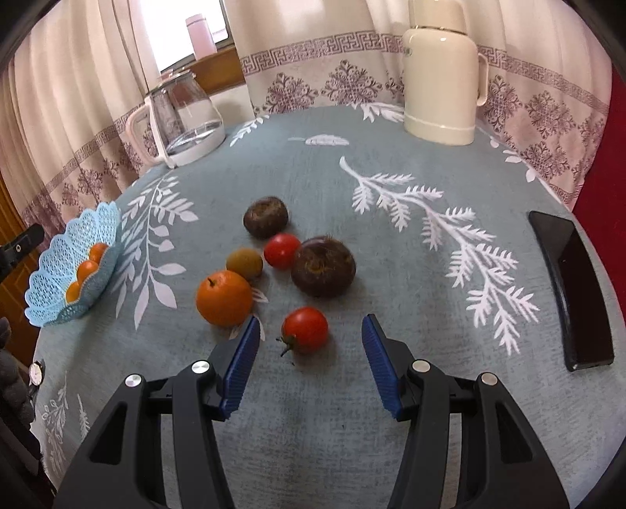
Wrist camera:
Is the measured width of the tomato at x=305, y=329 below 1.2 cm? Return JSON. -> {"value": false}
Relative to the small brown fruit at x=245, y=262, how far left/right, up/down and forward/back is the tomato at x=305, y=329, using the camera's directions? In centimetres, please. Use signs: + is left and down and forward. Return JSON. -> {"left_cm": -4.7, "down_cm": 3.7, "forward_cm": -4.6}
